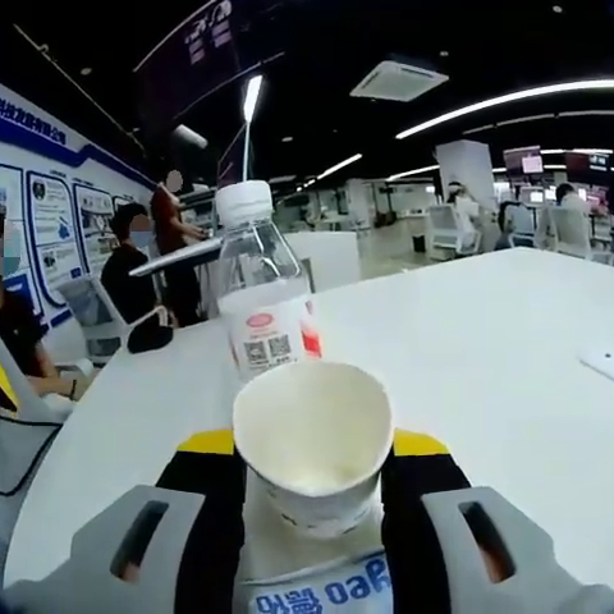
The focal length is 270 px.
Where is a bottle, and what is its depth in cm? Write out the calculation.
Position in the image: (265, 301)
Opposite edges: (217, 289), (301, 264)
Size in the image = √((301 − 217)² + (289 − 264)²) = 88 px
Real size ≈ 4.9 cm
Distance from the camera = focal length × real size / size in the image = 270 × 4.9 / 88 = 15.0 cm
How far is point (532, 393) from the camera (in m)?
0.164
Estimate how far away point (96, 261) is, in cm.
211.7
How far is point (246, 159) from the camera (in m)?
0.462
